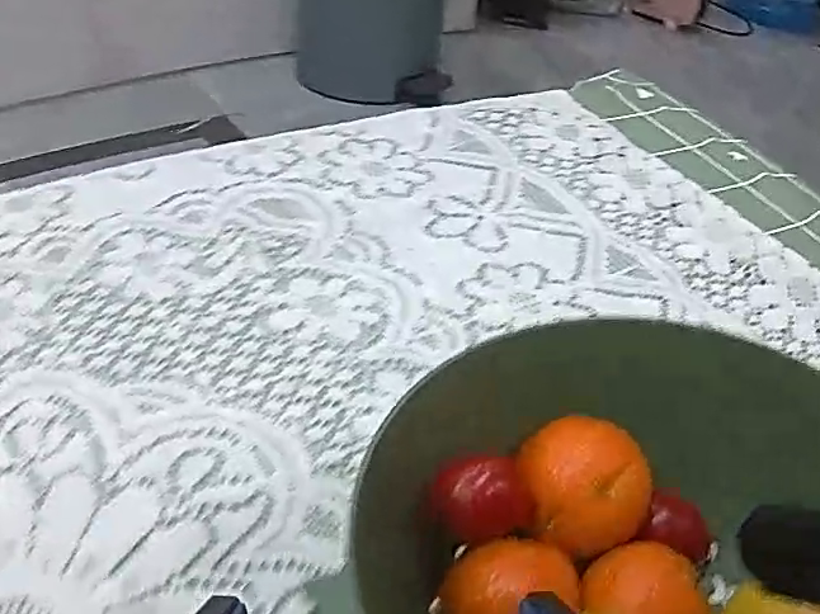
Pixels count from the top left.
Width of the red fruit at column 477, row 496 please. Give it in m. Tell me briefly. 0.030 meters or so.
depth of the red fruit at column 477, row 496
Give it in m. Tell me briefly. Maybe 0.277 meters.
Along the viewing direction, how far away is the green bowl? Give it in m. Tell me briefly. Estimated at 0.312 meters.
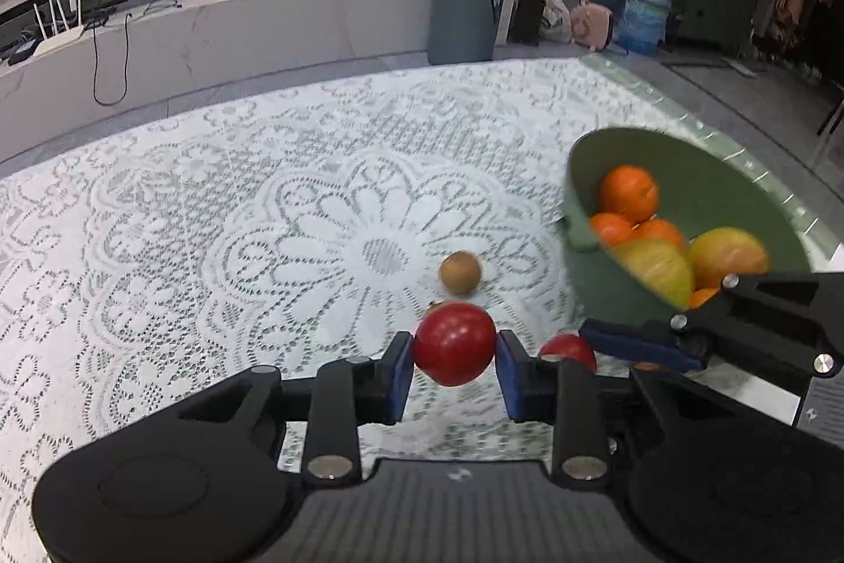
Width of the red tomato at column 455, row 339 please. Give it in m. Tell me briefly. 0.027 meters or so.
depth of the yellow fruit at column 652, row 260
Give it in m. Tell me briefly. Maybe 0.237 meters.
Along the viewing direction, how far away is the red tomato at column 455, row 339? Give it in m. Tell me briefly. Estimated at 0.141 meters.
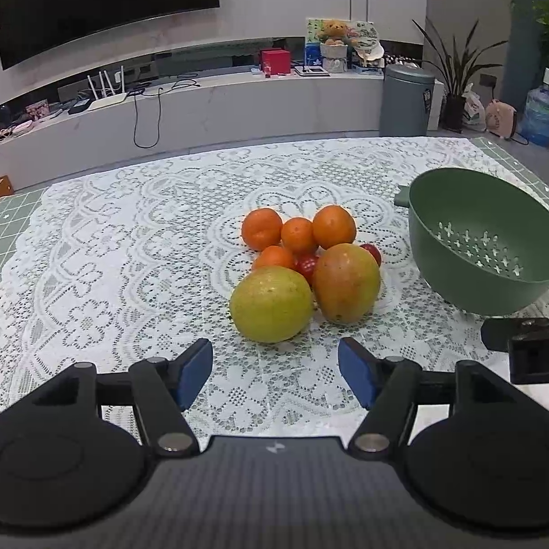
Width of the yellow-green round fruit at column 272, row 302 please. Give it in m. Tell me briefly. 0.067 meters or so.
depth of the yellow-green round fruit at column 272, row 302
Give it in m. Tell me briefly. Maybe 0.256 meters.
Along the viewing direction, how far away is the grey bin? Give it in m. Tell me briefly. Estimated at 1.291 meters.
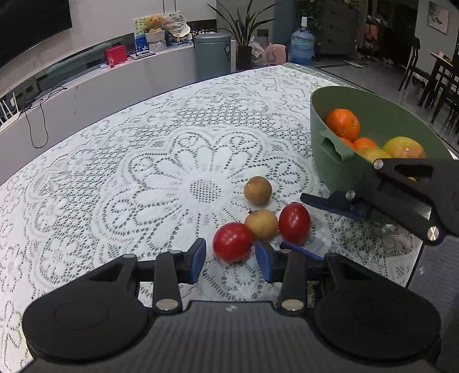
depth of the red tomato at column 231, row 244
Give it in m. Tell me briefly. Maybe 0.155 meters.
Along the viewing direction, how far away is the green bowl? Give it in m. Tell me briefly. Estimated at 0.239 meters.
